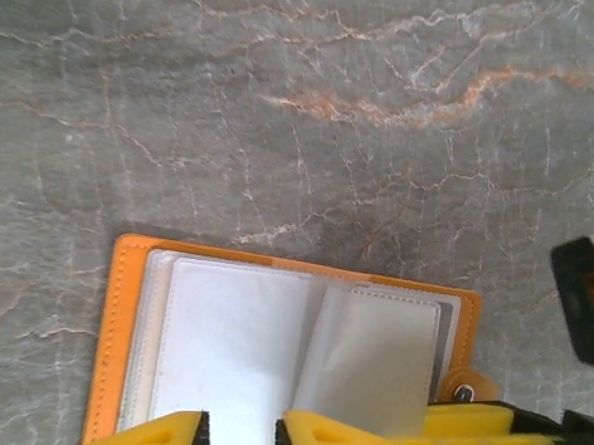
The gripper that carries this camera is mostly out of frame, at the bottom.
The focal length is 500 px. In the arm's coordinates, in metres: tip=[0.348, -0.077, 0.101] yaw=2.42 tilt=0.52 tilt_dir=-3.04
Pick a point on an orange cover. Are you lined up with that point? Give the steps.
Orange cover: at (131, 253)
Going straight down, the gripper lands at: (156, 335)
Gap right in the picture ≈ -0.007 m
Gap up in the picture ≈ 0.028 m
Picture right, in the arm's axes = (cos(yaw), sin(yaw)) = (cos(2.42), sin(2.42)) = (-0.751, 0.661)
Picture up, in the arm's axes = (-sin(yaw), cos(yaw)) = (-0.661, -0.751)
Move = gap right * picture right + gap up * picture up = -0.007 * (-0.751, 0.661) + 0.028 * (-0.661, -0.751) = (-0.013, -0.026) m
Goal = tip + move = (0.348, -0.077) + (-0.013, -0.026) = (0.335, -0.103) m
Distance to move = sqrt((-0.013)^2 + (-0.026)^2) = 0.029 m
Lined up (within 0.02 m)? 0.029 >= 0.02, so no
